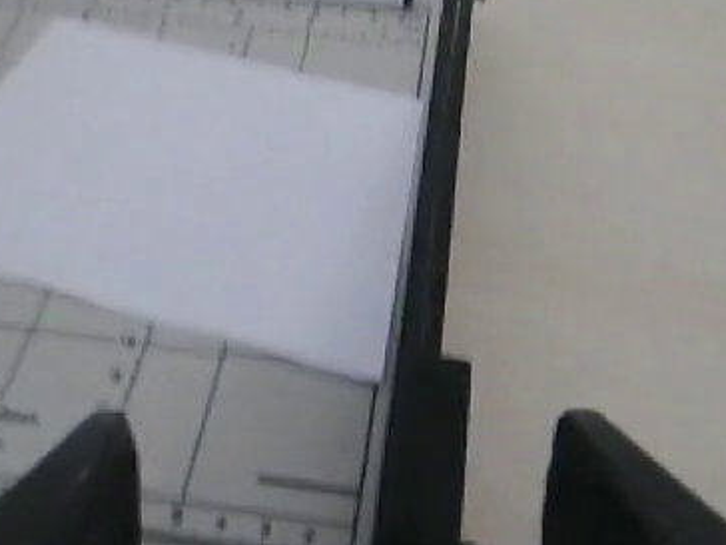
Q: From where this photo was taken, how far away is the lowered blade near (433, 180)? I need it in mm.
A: 277 millimeters
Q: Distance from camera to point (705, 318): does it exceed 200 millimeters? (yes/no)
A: yes
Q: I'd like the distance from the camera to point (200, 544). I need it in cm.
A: 21.7 centimeters
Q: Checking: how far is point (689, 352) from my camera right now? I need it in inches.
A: 11.4 inches
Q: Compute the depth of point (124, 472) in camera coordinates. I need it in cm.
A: 10.9 centimeters
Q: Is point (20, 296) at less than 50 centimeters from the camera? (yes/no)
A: yes
